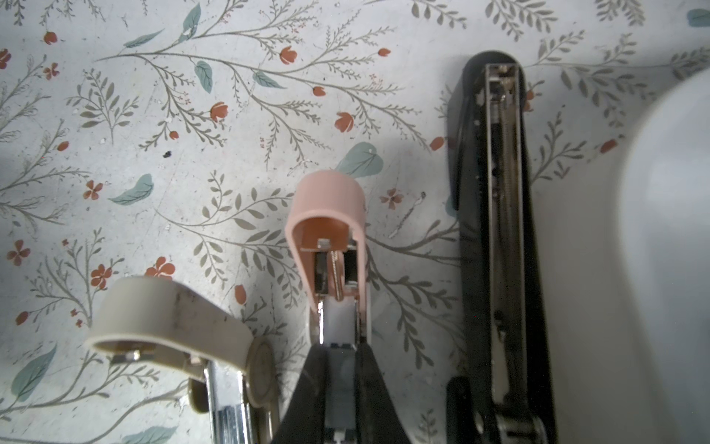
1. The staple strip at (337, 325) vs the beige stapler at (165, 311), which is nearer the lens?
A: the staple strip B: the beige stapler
B
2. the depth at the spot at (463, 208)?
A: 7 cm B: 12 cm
B
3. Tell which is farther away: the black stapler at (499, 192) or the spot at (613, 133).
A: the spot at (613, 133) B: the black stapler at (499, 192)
A
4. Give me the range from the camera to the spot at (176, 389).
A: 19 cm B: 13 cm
B
